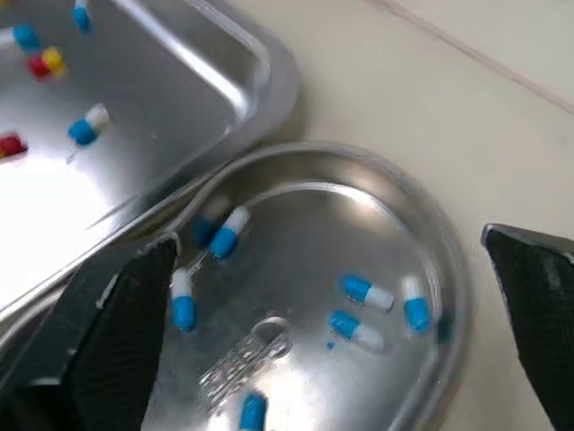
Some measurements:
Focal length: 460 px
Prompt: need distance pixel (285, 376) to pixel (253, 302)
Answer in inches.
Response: 1.2 in

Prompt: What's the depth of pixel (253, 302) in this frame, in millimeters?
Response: 173 mm

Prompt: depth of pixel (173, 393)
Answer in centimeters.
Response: 15.7 cm

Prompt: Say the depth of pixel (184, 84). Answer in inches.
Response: 9.4 in

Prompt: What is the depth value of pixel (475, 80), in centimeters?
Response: 22.4 cm

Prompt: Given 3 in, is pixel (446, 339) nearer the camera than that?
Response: no

